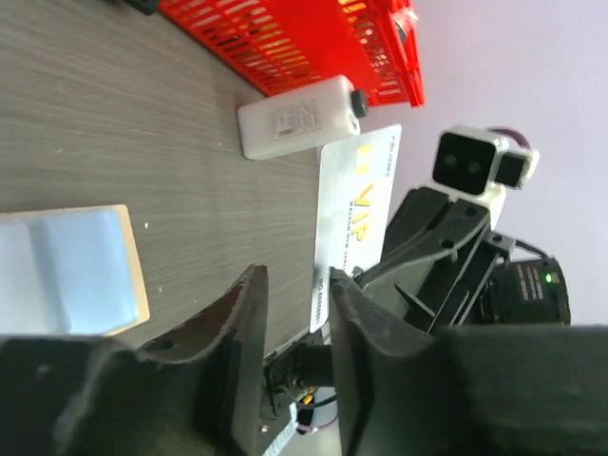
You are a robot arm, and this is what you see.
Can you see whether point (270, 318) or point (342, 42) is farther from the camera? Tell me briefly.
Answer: Out of point (270, 318) and point (342, 42), the one further from the camera is point (270, 318).
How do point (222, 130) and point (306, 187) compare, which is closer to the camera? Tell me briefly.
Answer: From the camera's viewpoint, the closer of point (222, 130) and point (306, 187) is point (222, 130).
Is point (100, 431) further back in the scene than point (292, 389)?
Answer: no
